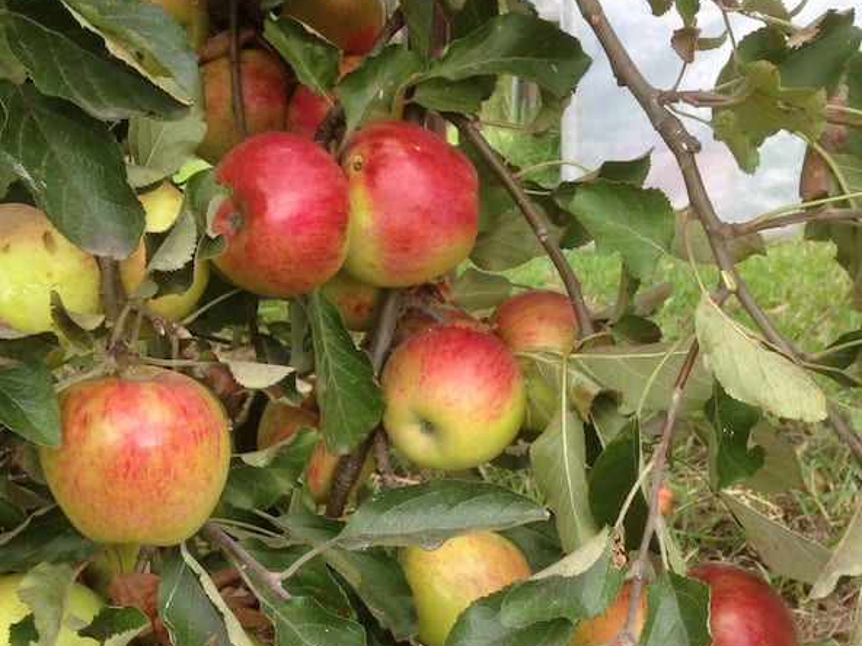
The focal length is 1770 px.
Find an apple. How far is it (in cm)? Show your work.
Pixel: (139, 456)
Endpoints: (53, 493), (227, 418)
Apparent span = √((227 − 53)² + (493 − 418)²) = 189 px
Physical span ≈ 7.2 cm
Depth = focal length × physical span / apparent span = 1770 × 7.2 / 189 = 67.4 cm
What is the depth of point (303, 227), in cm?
73.8
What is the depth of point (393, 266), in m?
0.800
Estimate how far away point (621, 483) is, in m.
0.741
